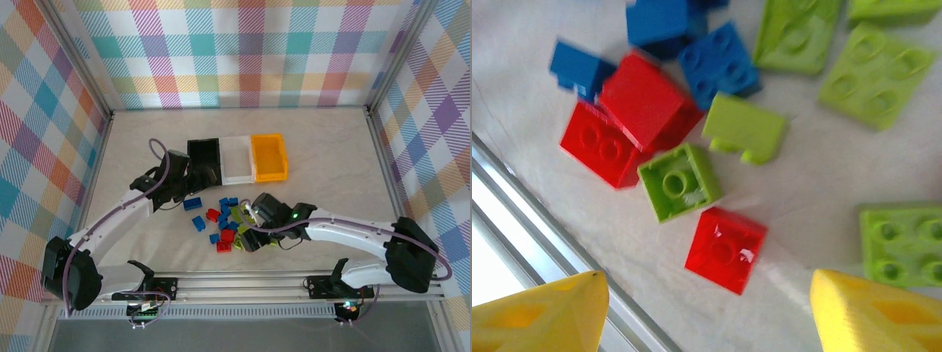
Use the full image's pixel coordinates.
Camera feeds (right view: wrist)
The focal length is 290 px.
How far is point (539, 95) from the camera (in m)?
0.201
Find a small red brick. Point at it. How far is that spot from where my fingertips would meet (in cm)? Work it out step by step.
Where the fingertips would meet: at (707, 285), depth ≈ 9.3 cm
Small red brick: at (725, 249), depth ≈ 14.0 cm
Forward = object depth - fingertip depth = 14.0 - 9.3 = 4.7 cm
Right of the fingertips ≈ 0.9 cm
Down from the fingertips ≈ 0.0 cm
Straight-line distance = √(forward² + right² + down²) = √(4.7² + 0.9² + 0.0²) = 4.8 cm
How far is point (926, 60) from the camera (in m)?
0.106
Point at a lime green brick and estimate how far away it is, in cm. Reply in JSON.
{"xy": [679, 182], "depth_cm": 15.2}
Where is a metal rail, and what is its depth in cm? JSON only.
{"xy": [545, 227], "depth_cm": 20.7}
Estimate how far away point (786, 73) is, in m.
0.142
